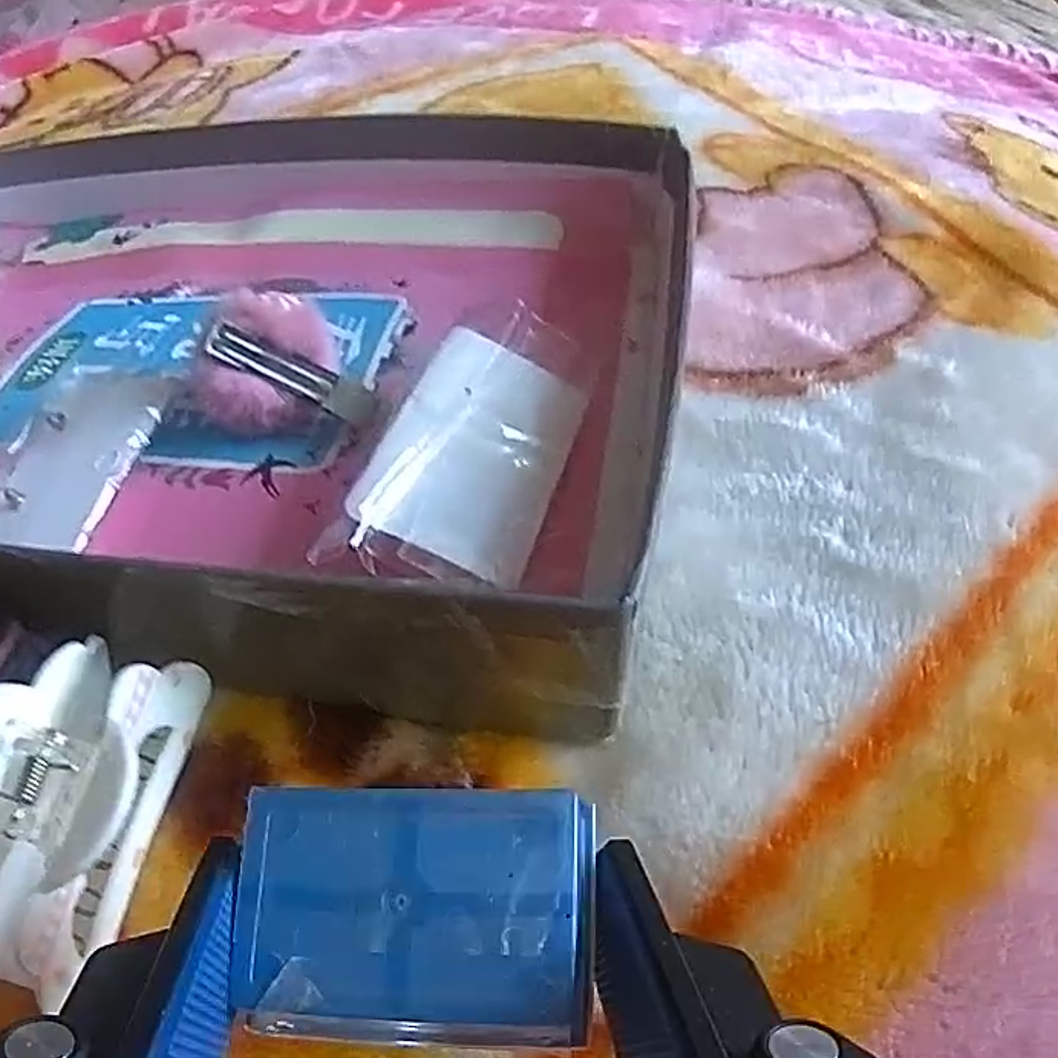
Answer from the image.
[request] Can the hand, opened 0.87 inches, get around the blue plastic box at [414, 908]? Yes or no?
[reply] no
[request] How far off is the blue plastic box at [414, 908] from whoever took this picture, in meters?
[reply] roughly 0.105 meters
